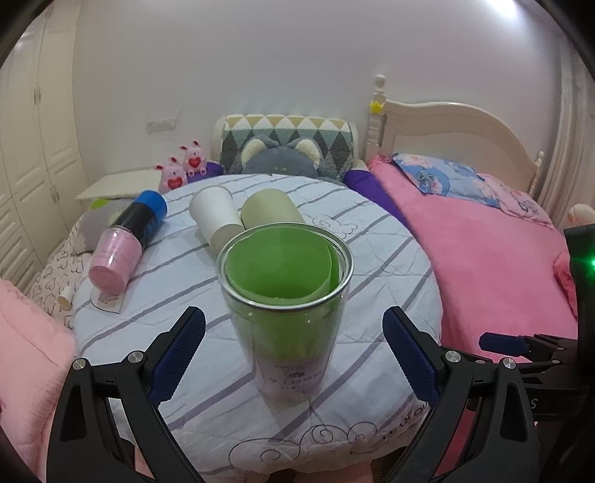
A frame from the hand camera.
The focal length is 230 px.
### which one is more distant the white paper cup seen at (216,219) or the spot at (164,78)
the spot at (164,78)

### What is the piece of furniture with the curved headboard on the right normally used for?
Sleeping or resting

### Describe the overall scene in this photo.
A robot gripper is open in front of a round surface covered with a striped quilted cloth, where cups and a bottle-like container are resting. Behind it is a bedroom with a bed, soft toys, a wardrobe and a curtain.

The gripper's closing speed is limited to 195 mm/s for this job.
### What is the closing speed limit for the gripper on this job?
195 mm/s

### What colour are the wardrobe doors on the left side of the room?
The wardrobe doors are white.

